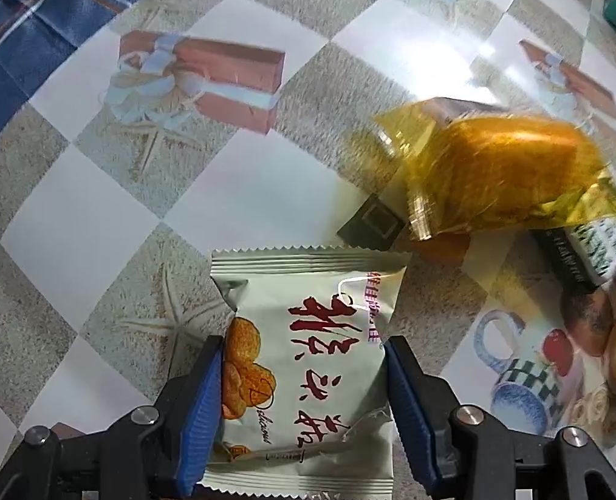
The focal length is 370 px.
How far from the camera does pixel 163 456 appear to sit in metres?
0.068

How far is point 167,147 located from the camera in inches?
6.01

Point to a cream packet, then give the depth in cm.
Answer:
[305, 379], 10.4 cm

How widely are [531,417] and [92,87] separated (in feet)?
0.898

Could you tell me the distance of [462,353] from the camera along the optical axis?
0.485ft

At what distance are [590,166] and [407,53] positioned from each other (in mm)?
110

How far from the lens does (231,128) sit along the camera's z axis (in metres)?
0.157

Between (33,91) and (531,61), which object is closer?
(33,91)

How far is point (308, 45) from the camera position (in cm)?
17.0

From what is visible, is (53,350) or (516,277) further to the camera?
(516,277)

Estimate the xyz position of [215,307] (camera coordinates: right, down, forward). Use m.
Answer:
(-0.036, 0.022, 0.142)

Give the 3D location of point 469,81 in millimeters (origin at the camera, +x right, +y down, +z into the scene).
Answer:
(89, -92, 176)

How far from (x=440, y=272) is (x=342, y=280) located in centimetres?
6.1

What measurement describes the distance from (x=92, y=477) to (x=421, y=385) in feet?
0.273

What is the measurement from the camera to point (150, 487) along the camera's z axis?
61 millimetres

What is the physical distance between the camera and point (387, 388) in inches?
4.20

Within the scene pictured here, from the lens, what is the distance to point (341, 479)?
10.5cm

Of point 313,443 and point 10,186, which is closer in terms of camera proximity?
point 313,443
